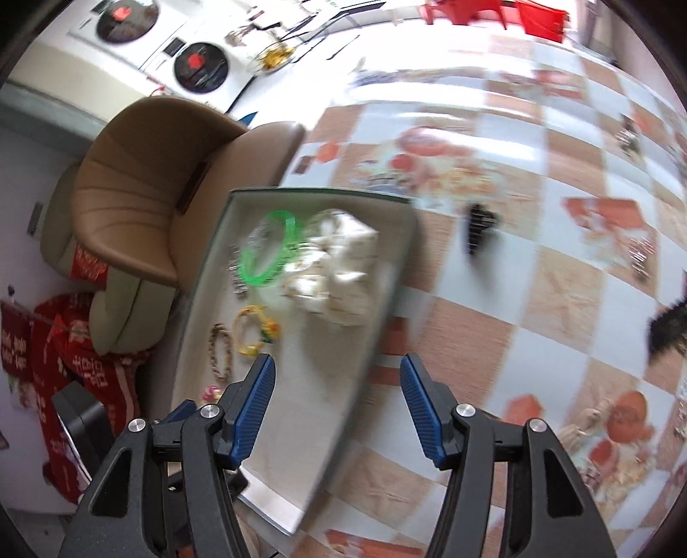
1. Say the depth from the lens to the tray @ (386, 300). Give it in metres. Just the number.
0.165
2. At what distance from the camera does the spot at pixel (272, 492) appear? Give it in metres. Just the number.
0.203
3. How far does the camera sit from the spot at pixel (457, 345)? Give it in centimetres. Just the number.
16.8
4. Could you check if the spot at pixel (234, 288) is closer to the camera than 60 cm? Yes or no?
yes
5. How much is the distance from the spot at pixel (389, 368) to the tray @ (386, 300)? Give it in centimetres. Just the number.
5.6
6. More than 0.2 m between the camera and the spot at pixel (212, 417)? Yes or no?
no
